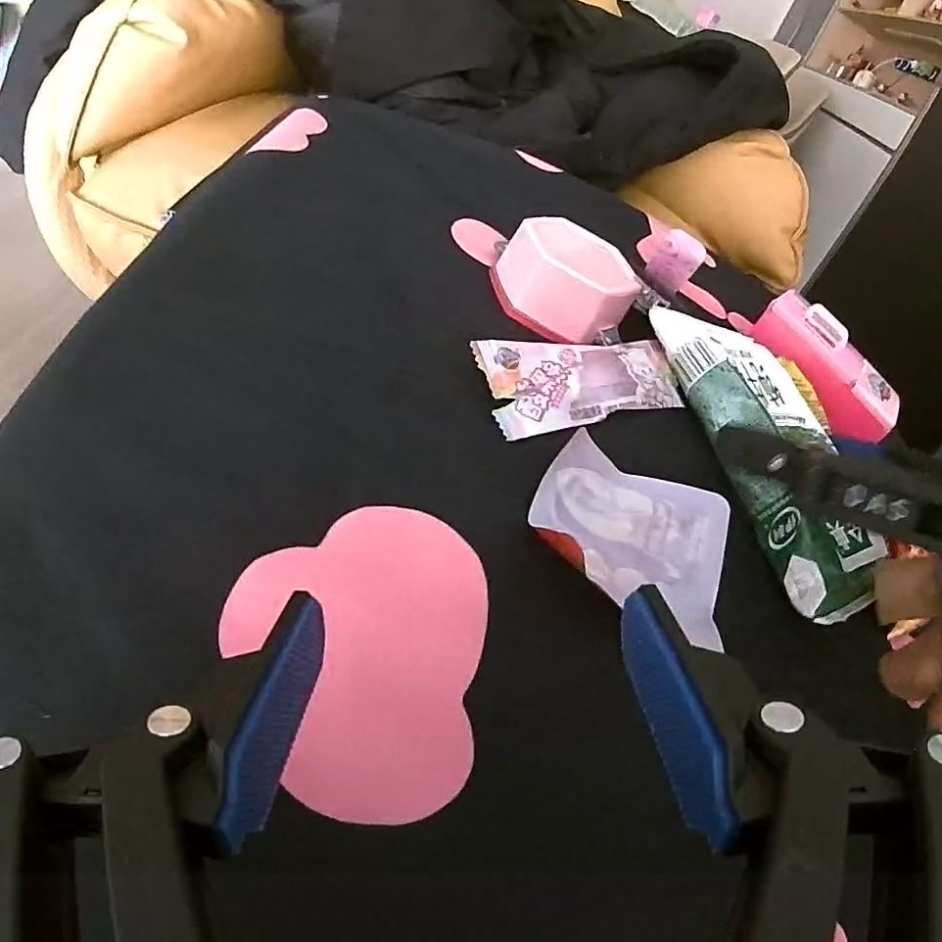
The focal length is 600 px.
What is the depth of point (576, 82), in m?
0.54
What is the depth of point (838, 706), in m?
0.19
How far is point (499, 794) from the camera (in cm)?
12.9
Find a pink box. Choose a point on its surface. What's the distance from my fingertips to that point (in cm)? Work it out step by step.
Where the fingertips would meet: at (468, 614), depth ≈ 13.1 cm
Pink box: at (560, 280), depth ≈ 24.9 cm
Forward = object depth − fingertip depth = 24.9 − 13.1 = 11.8 cm
Right of the fingertips ≈ 3.9 cm
Down from the fingertips ≈ -11.1 cm
Straight-line distance = √(forward² + right² + down²) = √(11.8² + 3.9² + (-11.1)²) = 16.7 cm
